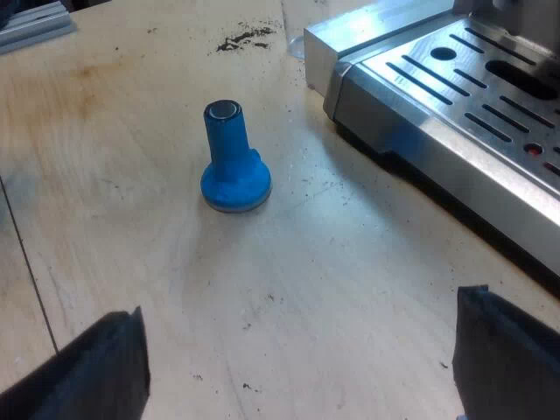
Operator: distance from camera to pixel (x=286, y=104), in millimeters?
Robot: Looks like 460 mm.
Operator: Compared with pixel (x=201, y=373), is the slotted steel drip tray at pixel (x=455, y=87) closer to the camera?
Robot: No.
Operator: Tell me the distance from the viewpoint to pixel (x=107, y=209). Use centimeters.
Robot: 38 cm or so.
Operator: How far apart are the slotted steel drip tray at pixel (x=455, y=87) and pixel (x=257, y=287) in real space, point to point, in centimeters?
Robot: It comes to 19 cm.
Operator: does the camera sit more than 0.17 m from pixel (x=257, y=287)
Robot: Yes.
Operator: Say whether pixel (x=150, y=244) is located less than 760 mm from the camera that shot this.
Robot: Yes.
